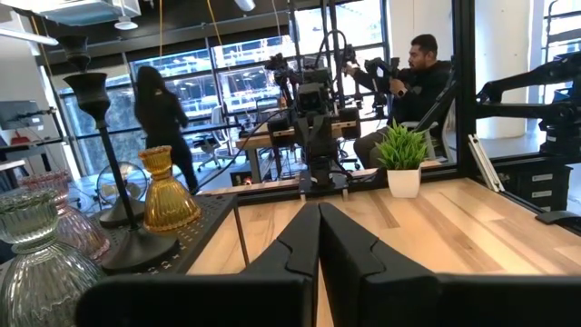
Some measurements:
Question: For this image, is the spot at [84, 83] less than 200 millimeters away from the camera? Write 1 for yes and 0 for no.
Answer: 0

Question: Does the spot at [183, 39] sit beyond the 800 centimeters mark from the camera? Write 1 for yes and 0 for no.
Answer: 0

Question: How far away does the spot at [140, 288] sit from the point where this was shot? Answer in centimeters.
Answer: 3.5

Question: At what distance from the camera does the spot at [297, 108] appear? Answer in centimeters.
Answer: 62.9

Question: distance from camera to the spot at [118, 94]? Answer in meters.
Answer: 4.208

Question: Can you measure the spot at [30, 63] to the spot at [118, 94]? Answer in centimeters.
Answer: 104.2

